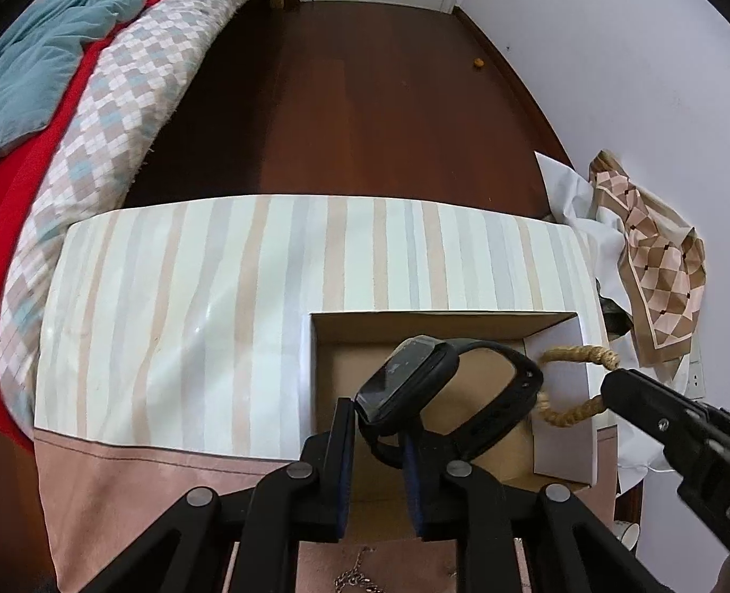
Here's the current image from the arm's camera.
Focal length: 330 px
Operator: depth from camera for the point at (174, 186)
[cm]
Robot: Around 76.8cm.
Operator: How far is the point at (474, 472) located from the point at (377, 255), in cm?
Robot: Around 20.3cm.
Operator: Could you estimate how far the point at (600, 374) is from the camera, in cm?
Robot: Around 24.8cm.
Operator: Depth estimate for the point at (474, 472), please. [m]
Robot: Around 0.073m.
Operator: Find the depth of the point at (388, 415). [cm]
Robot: Around 9.6cm.
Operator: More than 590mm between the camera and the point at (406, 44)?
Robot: Yep.
